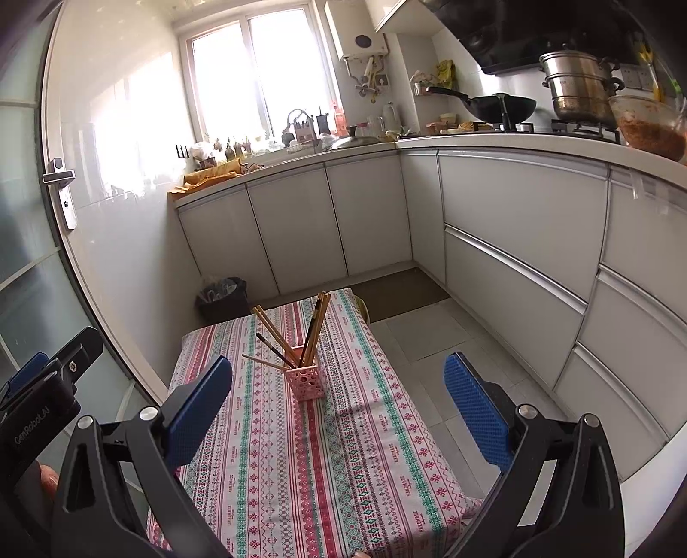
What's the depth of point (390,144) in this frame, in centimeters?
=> 118.9
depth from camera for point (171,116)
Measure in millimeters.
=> 1111
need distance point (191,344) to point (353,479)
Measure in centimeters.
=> 68.1
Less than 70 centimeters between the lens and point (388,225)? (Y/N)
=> N
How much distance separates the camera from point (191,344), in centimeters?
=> 77.2
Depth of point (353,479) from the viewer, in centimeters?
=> 34.8
